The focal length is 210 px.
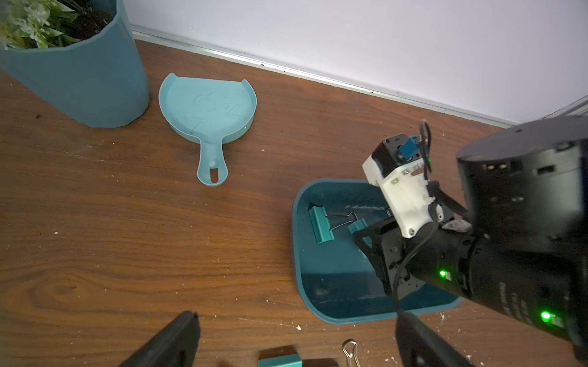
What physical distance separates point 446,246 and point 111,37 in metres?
0.36

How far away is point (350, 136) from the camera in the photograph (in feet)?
1.35

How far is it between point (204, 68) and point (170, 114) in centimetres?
11.8

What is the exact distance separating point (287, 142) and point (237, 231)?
16.9 cm

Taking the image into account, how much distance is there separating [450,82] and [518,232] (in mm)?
487

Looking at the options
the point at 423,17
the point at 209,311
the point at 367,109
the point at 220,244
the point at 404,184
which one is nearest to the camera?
the point at 404,184

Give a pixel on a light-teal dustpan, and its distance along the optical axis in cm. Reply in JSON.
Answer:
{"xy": [206, 108], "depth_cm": 33.8}

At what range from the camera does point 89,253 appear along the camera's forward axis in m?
0.24

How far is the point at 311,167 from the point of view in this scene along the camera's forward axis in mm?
362

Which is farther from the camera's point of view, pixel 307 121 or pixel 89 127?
pixel 307 121

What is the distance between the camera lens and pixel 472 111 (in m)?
0.54

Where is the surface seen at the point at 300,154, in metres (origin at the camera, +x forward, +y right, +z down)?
(0.365, 0.011, -0.068)

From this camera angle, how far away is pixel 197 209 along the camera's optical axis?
0.29 meters

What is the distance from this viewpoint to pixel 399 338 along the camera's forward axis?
87 mm

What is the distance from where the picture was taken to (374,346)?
0.960 ft

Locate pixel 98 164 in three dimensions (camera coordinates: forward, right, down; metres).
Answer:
(0.277, -0.264, -0.040)

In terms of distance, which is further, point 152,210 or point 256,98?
point 256,98

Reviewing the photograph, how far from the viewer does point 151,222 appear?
0.27 metres
